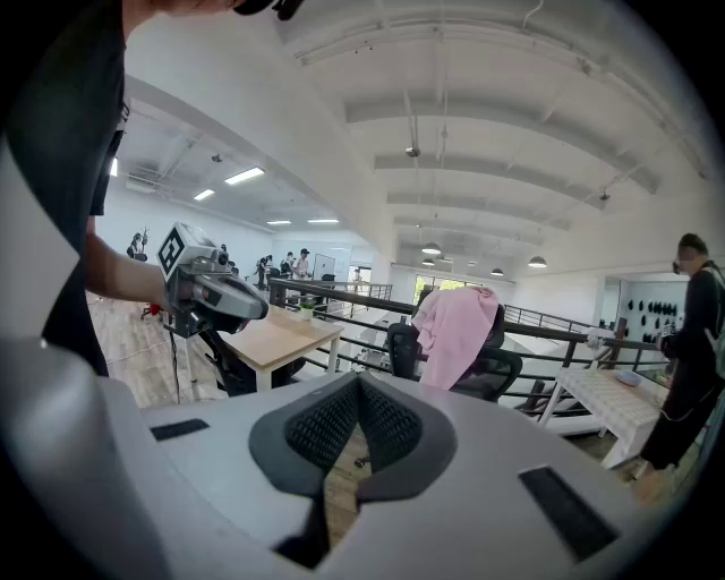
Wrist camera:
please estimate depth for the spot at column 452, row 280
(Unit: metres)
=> 6.276 metres
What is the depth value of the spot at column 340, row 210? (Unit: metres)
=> 2.871 metres
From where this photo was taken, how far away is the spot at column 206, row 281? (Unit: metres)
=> 0.182 metres
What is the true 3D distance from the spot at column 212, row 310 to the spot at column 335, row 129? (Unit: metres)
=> 3.120 metres
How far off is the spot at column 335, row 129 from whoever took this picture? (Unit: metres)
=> 2.068 metres
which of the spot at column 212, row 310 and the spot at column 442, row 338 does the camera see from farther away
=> The spot at column 442, row 338
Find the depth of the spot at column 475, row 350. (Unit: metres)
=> 0.402 metres
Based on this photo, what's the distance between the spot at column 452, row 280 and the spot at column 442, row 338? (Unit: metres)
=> 6.771 metres
